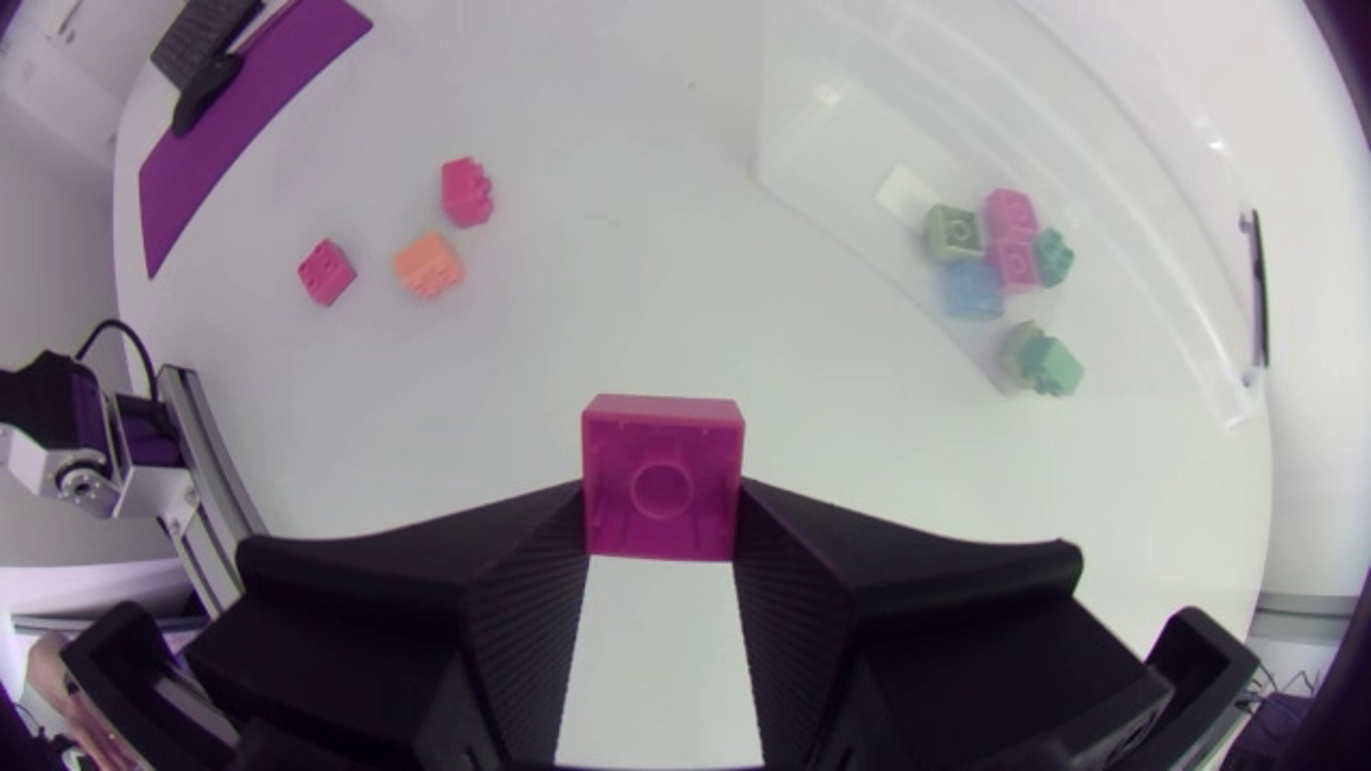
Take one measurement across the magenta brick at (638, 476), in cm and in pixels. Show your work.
Physical size ~ 3.1 cm
Edge pixels: (583, 474), (739, 482)
Size in pixels = sqrt((739 - 583)**2 + (482 - 474)**2) = 156 px
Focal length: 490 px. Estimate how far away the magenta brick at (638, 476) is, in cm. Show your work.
Distance from the camera = focal length * physical size / size in pixels = 490 * 3.1 / 156 = 9.7 cm
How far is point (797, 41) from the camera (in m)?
0.164
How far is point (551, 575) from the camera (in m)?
0.071
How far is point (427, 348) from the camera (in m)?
0.262
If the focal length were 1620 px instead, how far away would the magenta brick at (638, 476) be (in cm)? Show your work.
Distance from the camera = focal length * physical size / size in pixels = 1620 * 3.1 / 156 = 32.2 cm
